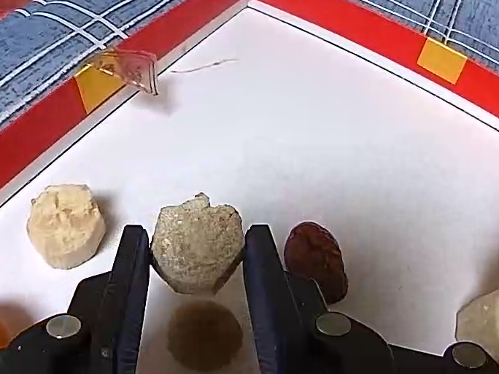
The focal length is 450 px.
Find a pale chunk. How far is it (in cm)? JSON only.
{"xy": [66, 225], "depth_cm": 14.6}
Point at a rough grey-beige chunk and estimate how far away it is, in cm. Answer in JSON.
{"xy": [197, 251], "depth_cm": 11.1}
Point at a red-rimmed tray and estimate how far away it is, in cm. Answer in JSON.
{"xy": [360, 28], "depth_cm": 22.9}
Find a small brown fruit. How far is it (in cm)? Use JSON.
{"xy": [204, 334], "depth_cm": 13.4}
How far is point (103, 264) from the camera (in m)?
0.152
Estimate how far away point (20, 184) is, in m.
0.171
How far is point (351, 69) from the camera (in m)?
0.225
